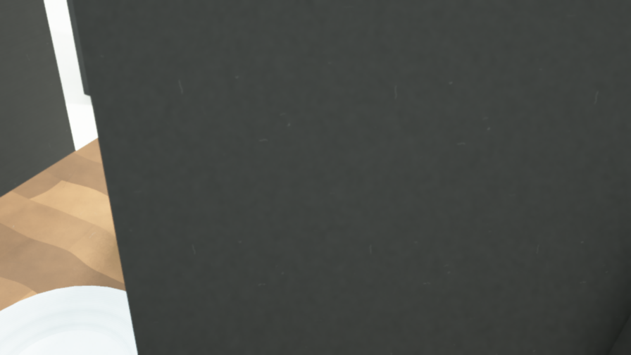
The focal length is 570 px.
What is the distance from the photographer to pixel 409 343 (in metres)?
0.320

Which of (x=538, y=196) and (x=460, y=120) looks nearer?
(x=460, y=120)

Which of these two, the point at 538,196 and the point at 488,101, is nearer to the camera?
the point at 488,101

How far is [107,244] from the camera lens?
0.585m

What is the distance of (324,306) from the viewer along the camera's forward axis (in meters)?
0.298

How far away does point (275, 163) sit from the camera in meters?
0.244

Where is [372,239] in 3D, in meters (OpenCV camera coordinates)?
(0.027, 0.030, 0.273)

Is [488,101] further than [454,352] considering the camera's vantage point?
No

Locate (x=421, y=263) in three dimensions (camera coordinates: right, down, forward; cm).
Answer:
(5.3, 4.3, 28.5)

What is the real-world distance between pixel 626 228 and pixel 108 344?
15.80 inches

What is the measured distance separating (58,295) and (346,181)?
36.2 centimetres

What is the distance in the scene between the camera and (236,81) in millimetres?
220

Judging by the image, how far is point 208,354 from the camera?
314 millimetres

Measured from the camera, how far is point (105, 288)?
51.1 centimetres

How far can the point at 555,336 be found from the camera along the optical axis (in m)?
0.326

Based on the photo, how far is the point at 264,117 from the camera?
0.230 metres

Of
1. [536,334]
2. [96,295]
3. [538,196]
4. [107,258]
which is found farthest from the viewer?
[107,258]

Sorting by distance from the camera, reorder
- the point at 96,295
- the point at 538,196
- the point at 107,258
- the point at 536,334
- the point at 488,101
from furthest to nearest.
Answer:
1. the point at 107,258
2. the point at 96,295
3. the point at 536,334
4. the point at 538,196
5. the point at 488,101

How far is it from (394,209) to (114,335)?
328 millimetres

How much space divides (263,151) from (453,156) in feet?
0.272

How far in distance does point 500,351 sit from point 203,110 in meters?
0.224

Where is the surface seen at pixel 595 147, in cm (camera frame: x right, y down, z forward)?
(12.3, -1.3, 25.1)

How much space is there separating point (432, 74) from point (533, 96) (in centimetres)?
4.5
